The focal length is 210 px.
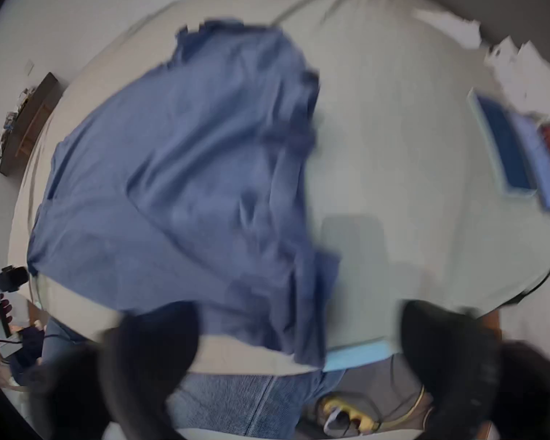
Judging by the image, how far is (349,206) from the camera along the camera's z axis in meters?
0.16

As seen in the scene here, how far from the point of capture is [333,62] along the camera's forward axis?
0.20 m

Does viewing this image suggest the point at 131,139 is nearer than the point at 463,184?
No

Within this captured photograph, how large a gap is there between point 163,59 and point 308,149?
0.39m

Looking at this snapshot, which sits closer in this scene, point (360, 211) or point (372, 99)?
point (360, 211)

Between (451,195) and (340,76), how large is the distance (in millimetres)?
180

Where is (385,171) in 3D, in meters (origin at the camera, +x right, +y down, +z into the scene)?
(0.096, -0.042, 0.159)

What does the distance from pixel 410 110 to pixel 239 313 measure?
0.854 feet

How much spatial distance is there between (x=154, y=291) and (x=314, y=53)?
348 mm

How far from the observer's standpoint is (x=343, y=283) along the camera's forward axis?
148 mm

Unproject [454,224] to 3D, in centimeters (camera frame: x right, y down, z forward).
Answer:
(15.7, 0.7, 13.5)

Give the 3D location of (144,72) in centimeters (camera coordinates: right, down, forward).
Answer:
(-29.0, -29.8, 30.6)

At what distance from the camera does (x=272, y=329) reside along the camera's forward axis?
0.15m

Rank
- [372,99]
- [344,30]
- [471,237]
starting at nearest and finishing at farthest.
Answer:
[471,237] < [372,99] < [344,30]

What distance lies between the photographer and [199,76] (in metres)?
0.24

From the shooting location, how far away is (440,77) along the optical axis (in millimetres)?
167

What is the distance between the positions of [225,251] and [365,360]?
14.5 centimetres

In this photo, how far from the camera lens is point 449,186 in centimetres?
14.3

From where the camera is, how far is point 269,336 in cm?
15.3

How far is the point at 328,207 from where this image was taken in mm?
164

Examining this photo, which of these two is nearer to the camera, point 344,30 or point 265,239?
point 265,239

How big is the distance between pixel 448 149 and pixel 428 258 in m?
0.12

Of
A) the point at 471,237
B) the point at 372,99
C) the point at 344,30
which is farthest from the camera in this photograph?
the point at 344,30
